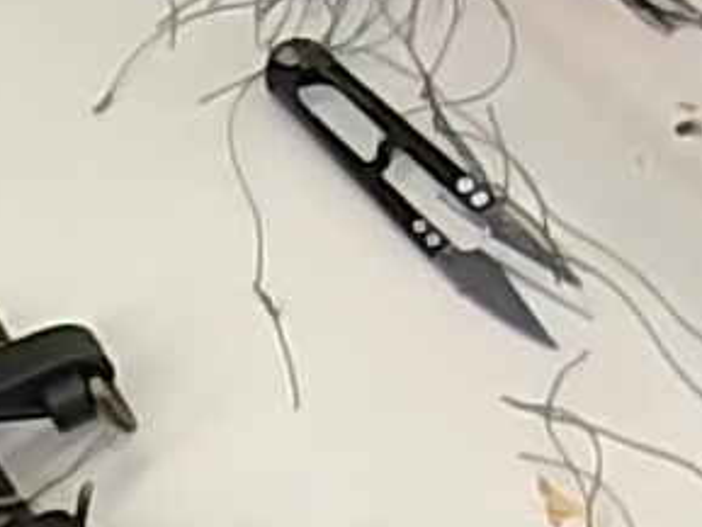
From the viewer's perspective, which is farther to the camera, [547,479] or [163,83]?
[163,83]

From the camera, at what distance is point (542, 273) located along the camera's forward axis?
14.40 inches

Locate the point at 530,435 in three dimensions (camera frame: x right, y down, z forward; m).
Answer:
(0.041, 0.039, 0.348)

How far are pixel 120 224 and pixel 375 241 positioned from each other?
0.204ft

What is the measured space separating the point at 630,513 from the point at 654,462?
14 mm

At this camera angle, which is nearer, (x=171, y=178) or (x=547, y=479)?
(x=547, y=479)

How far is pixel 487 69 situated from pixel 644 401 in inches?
3.68

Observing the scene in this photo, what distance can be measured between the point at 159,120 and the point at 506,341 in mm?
106

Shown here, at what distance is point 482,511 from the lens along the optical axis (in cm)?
34.1

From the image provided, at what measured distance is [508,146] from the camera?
37.7cm

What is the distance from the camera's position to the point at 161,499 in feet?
1.131

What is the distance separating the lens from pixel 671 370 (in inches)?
13.88

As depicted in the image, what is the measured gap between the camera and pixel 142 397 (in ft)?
1.169

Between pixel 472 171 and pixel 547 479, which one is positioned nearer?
pixel 547 479

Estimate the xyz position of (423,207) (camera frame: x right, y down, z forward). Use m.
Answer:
(0.018, -0.014, 0.374)

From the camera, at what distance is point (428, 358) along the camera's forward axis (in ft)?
1.175

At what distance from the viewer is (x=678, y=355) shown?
35.4cm

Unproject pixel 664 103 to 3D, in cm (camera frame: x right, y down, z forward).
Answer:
(7.8, -4.0, 37.3)

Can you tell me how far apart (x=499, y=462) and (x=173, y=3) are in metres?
0.153

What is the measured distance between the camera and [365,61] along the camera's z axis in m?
0.392

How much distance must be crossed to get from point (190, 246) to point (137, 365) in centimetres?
3.2
